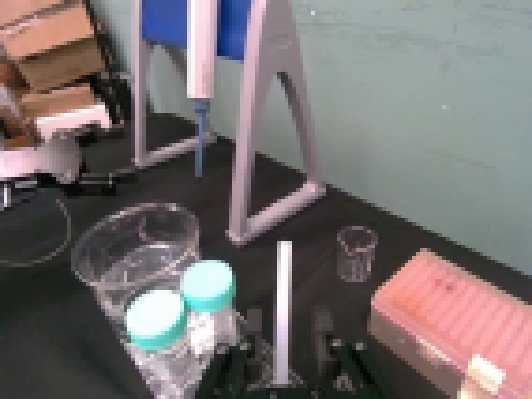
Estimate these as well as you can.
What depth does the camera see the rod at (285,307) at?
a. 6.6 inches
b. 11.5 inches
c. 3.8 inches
a.
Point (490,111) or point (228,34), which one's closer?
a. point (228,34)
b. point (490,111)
a.
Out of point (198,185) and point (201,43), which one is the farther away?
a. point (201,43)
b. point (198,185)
b.
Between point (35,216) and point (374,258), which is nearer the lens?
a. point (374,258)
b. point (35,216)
a.
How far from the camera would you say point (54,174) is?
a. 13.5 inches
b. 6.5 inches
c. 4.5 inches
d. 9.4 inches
a.
